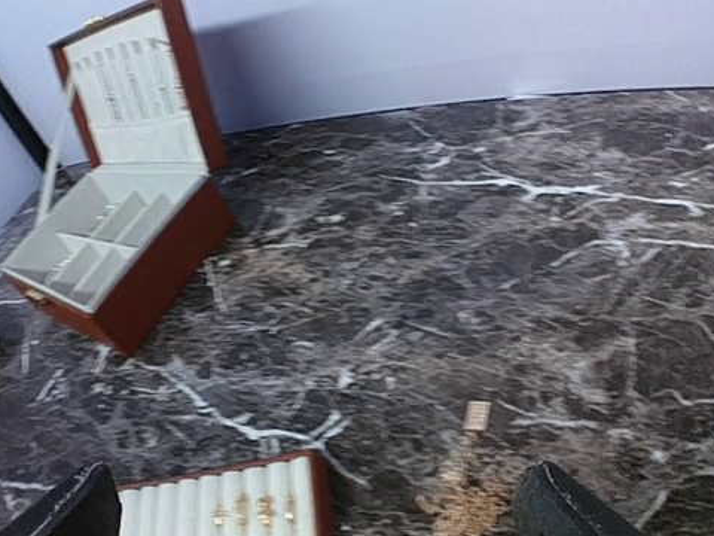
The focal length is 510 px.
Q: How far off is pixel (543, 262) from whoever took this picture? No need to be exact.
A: 0.34 meters
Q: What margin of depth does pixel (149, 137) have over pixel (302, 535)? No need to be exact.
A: 0.26 meters
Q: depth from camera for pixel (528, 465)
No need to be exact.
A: 0.25 meters
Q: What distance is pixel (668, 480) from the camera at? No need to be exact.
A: 0.22 meters
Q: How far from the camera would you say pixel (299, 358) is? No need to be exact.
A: 0.35 meters
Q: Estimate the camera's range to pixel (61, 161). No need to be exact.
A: 0.84 meters
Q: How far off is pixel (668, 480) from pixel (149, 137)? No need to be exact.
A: 0.53 meters
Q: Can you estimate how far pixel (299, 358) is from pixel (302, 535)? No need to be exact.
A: 0.14 meters
